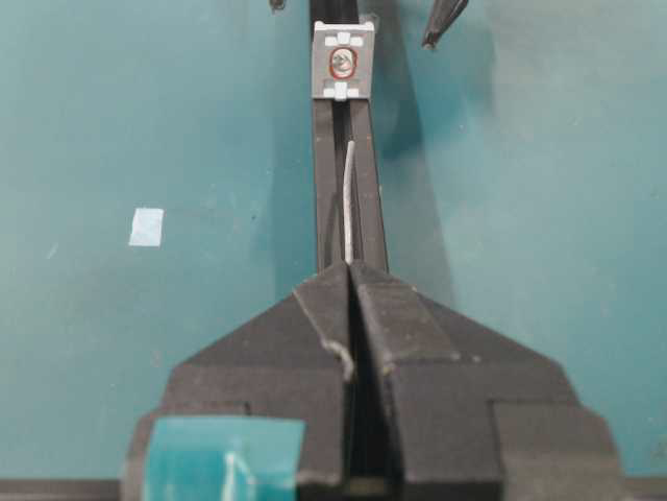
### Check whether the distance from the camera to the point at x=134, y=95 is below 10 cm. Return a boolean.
False

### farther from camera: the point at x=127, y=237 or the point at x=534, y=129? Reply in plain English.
The point at x=534, y=129 is more distant.

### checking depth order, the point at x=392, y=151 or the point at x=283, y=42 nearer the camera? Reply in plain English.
The point at x=392, y=151 is closest.

